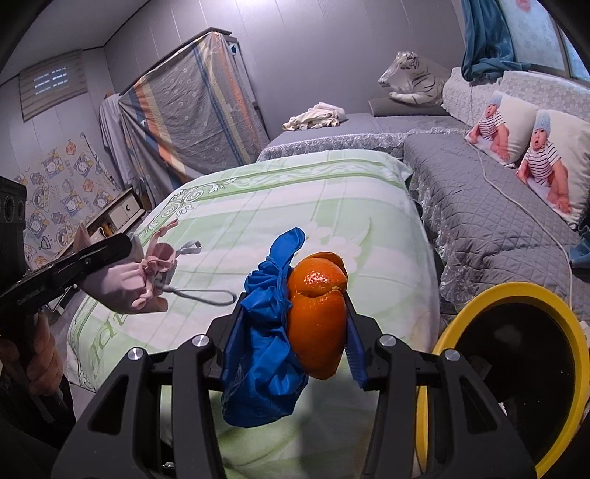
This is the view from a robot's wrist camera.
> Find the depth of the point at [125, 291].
117 millimeters.
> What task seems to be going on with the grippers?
Picking up and moving items
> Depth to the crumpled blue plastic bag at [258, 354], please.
94 millimeters.
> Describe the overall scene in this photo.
A black gripper holds a shiny orange object and crumpled blue material in a room with grey walls. Behind it are a surface covered with a green and white patterned cloth and grey quilted seating with printed pillows. At the left, a hand holds another black gripper with a pink drawstring pouch, and a yellow-rimmed container stands at the lower right.
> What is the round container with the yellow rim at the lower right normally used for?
Holding rubbish or other items
